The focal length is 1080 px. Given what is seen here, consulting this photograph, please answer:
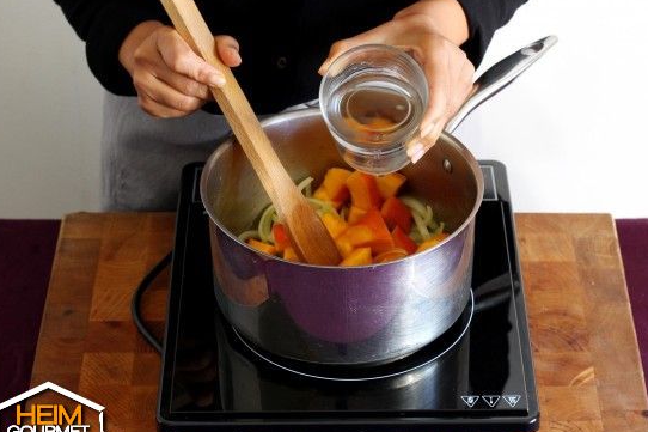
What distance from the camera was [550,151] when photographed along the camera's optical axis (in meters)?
1.90

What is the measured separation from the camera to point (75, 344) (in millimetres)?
1074

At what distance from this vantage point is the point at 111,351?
3.49ft

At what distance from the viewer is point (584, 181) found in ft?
6.22

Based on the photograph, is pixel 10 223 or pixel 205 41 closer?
pixel 205 41

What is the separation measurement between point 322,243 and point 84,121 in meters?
1.06

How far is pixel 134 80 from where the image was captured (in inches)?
40.3

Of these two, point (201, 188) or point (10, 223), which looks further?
point (10, 223)

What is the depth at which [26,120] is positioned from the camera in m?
1.92

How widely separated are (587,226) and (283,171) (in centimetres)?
39

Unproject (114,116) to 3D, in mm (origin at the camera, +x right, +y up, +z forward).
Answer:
(-263, 124, 1356)

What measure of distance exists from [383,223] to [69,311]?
1.14ft

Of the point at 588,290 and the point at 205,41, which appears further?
the point at 588,290

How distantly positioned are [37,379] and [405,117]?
439mm

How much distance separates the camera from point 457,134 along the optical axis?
1896 mm

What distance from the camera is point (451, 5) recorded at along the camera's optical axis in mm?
1099

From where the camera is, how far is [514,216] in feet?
3.83

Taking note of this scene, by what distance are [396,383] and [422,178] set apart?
21 centimetres

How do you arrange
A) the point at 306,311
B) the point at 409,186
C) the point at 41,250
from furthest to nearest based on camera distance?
the point at 41,250 > the point at 409,186 > the point at 306,311

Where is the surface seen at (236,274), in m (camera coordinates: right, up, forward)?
(-0.07, -0.05, 0.92)

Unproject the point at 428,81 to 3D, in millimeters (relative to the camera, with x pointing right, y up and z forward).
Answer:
(91, 117, 942)

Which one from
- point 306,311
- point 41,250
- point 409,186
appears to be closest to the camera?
point 306,311

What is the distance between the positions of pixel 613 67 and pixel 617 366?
0.96 metres
